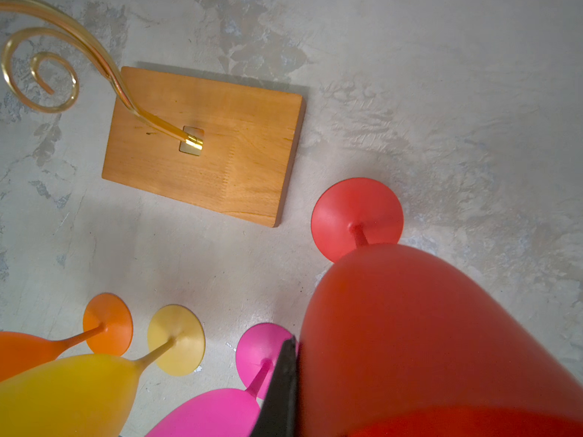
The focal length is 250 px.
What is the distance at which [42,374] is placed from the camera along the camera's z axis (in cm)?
17.1

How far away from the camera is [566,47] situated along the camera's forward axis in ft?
0.651

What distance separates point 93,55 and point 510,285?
347mm

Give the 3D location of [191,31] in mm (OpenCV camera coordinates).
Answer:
(-112, -197, 283)

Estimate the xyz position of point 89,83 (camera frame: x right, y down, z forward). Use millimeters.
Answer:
(-254, -160, 320)

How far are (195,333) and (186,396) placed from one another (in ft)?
0.228

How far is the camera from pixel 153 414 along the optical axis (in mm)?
301

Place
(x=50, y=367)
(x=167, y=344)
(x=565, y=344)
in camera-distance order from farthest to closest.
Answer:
(x=167, y=344) → (x=565, y=344) → (x=50, y=367)

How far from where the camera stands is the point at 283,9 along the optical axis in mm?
256

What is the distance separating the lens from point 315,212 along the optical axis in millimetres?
206

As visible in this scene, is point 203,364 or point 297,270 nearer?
point 297,270

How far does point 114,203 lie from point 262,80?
0.740 feet

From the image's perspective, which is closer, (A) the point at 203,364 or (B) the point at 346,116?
(B) the point at 346,116

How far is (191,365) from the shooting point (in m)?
0.286

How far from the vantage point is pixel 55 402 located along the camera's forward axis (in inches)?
6.24

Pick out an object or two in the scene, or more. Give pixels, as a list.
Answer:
- red wine glass [427,322]

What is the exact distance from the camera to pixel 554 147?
201 mm

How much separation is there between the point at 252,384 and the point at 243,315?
6.3 cm
